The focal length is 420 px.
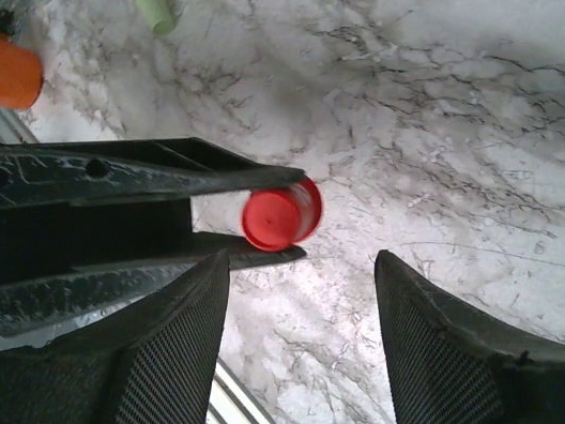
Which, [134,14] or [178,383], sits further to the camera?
[134,14]

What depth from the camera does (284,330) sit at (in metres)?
0.372

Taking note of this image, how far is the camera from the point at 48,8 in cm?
57.6

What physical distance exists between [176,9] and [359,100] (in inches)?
9.52

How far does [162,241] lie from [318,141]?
0.624 ft

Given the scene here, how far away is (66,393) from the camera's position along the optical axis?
0.052 m

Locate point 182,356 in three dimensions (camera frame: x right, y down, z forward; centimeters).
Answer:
(-2.2, 3.2, 9.5)

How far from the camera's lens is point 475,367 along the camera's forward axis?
2.36 inches

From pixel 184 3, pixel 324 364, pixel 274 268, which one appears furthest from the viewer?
pixel 184 3

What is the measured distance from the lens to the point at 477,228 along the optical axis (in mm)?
289

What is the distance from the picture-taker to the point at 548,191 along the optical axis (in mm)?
266

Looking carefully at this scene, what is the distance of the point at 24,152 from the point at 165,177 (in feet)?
0.159

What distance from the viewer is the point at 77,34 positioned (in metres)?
0.542

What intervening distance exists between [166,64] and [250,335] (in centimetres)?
29.5

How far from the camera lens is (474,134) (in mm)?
292

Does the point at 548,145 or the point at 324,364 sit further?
the point at 324,364

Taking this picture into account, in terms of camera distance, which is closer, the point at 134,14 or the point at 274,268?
the point at 274,268

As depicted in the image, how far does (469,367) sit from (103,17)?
1.884ft

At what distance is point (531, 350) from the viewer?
0.063 metres

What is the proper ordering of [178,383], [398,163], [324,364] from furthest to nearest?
[324,364]
[398,163]
[178,383]

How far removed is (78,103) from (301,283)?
376 millimetres

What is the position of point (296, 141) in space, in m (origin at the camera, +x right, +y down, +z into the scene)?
(0.013, -0.061, 0.369)

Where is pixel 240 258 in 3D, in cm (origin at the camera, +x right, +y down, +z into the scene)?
(-1.7, 1.9, 17.4)
